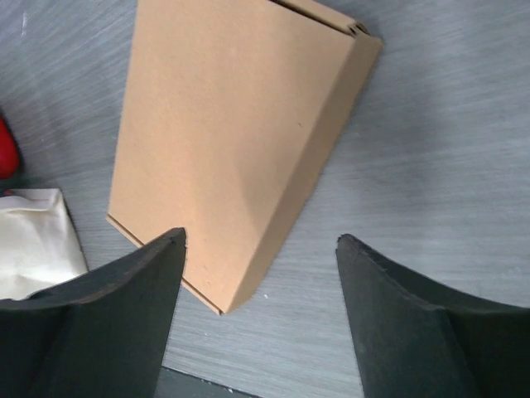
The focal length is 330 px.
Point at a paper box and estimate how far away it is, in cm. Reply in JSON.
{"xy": [243, 87], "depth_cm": 17.1}
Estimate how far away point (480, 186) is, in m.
0.158
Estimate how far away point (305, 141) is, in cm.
16.2
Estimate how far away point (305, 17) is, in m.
0.144
